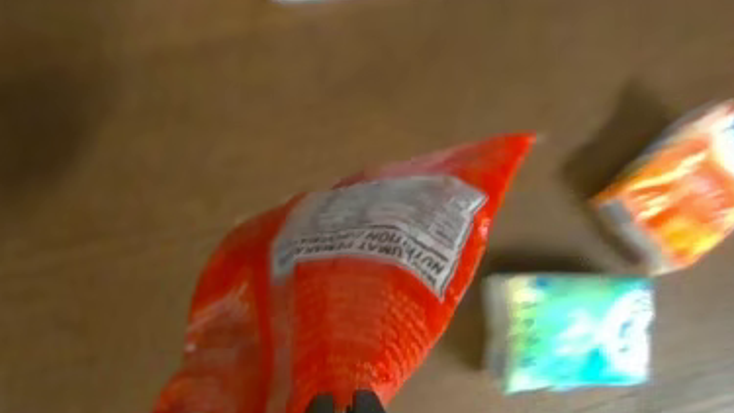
1. closer one? pixel <556, 259> / pixel <8, 349>
A: pixel <556, 259>
B: pixel <8, 349>
B
2. Is pixel <717, 181> more distant from the camera than 190 mm?
A: Yes
B: No
A
3. Is pixel <556, 192> farther from the camera than pixel <104, 384>, or is it the other way around?
A: pixel <556, 192>
B: pixel <104, 384>
A
4. What's the length of the vector from pixel <104, 384> to pixel <437, 91>?
A: 705 mm
B: 385 mm
C: 210 mm
C
5. Estimate the distance from the camera to pixel <437, 91>.
A: 224 mm
B: 322 mm
C: 464 mm
B
